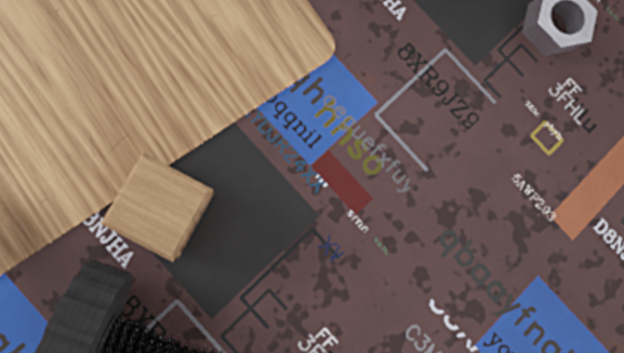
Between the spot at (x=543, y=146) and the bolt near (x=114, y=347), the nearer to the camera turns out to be the bolt near (x=114, y=347).
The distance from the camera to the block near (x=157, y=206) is 0.192 meters.
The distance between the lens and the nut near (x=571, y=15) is 0.249 meters.
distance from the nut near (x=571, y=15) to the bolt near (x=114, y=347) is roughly 0.237 meters
